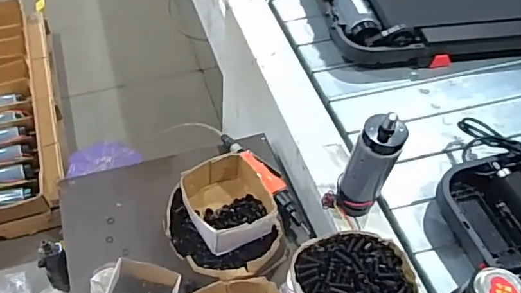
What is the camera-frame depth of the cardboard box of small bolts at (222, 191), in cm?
89.0
